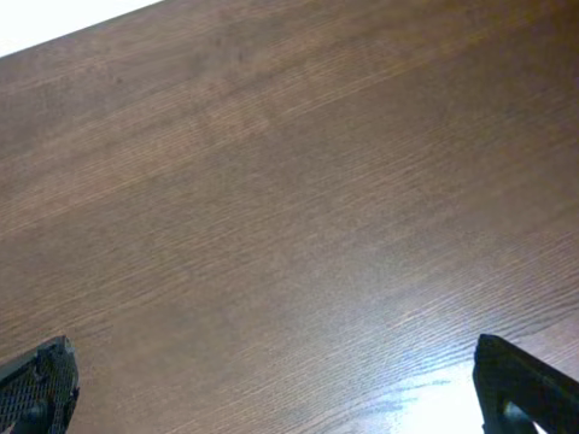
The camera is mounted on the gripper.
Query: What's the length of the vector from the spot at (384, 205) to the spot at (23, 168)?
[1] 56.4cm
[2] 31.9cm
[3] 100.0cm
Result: 2
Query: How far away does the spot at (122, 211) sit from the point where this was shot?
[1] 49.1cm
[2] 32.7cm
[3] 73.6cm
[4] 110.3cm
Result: 2
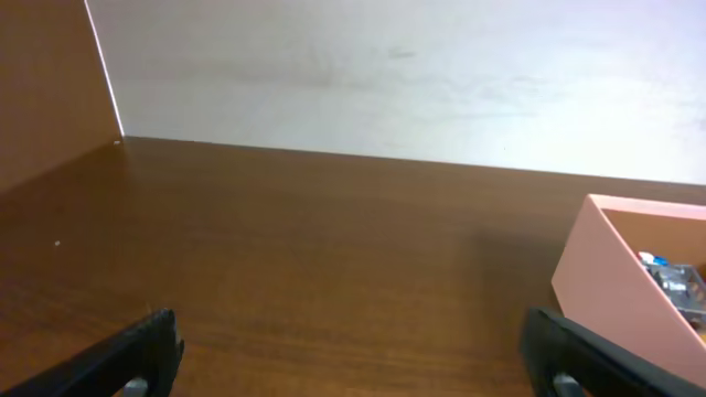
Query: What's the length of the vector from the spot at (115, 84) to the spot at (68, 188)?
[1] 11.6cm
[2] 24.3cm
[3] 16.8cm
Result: 2
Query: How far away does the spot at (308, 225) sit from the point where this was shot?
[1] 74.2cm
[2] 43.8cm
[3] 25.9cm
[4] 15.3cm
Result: 2
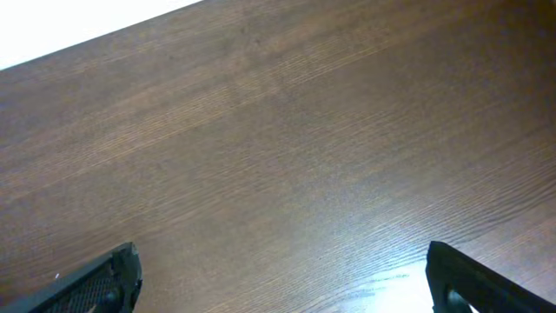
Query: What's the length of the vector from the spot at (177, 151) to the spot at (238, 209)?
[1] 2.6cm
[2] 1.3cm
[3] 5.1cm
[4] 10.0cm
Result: 4
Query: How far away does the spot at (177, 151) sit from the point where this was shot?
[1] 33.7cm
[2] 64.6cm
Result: 1
